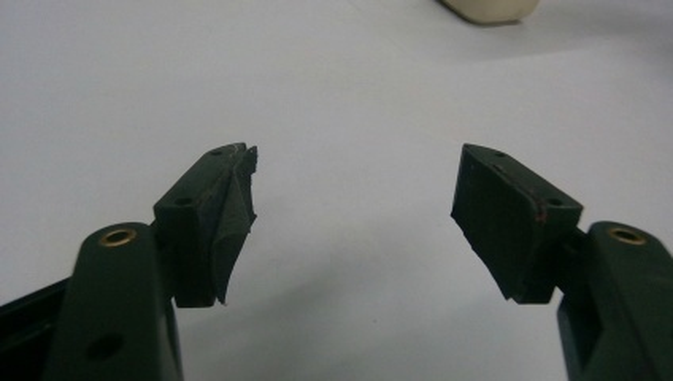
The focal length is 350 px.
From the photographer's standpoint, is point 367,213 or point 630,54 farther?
point 630,54

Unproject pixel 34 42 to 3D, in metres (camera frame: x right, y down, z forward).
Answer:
(-0.172, -0.085, 0.195)

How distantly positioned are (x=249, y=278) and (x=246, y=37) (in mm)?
178

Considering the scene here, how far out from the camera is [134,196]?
0.461ft

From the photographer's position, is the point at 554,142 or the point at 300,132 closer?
the point at 300,132

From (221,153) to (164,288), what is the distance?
4.6 centimetres

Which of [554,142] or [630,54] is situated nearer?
[554,142]

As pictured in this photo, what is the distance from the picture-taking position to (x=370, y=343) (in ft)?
0.387

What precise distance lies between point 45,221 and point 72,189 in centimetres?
1.6

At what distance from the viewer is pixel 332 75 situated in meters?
0.221

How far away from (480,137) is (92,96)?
21.2cm

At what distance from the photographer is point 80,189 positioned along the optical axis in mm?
138

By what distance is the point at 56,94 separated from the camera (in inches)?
6.72

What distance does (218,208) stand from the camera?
0.084 m

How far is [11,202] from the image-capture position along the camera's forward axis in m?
0.130

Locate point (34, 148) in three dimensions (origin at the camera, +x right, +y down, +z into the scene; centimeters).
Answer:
(-13.1, -1.8, 14.8)

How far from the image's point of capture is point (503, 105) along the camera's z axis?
23.2 centimetres

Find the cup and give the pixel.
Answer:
(486, 8)
